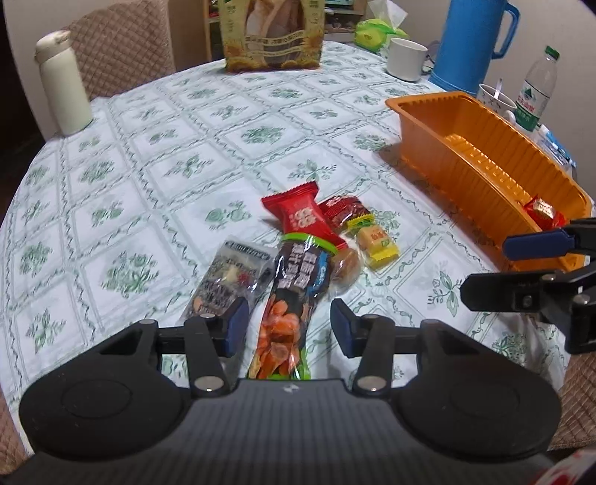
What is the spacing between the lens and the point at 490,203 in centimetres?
21.3

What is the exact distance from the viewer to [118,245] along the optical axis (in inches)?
8.50

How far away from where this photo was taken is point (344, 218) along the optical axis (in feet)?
0.748

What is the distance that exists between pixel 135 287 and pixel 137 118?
29.5 centimetres

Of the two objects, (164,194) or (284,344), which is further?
(164,194)

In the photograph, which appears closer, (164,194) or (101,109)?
(164,194)

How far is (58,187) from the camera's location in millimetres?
262

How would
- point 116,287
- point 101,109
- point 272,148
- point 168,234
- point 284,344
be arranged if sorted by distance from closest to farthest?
1. point 284,344
2. point 116,287
3. point 168,234
4. point 272,148
5. point 101,109

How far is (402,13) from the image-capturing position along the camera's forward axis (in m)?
0.538

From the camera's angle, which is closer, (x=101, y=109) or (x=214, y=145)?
(x=214, y=145)

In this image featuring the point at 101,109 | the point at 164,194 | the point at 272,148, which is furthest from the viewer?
the point at 101,109

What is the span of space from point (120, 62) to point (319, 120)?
0.931 m

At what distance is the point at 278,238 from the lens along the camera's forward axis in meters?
0.229

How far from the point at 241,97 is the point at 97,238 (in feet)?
0.963

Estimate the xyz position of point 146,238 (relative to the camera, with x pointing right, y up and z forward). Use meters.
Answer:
(-0.128, -0.002, 0.223)

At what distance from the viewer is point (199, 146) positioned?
1.003 feet

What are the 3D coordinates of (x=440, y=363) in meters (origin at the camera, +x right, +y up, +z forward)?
(0.041, -0.035, 0.062)

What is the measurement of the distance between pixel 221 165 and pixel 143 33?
3.113 feet

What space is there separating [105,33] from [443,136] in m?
1.108

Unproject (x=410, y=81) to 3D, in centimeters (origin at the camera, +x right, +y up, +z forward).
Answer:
(25.9, 33.4, 49.2)

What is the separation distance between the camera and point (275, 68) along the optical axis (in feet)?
1.544

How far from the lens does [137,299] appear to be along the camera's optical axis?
0.188 m

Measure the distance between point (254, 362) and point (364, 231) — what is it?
13.2cm
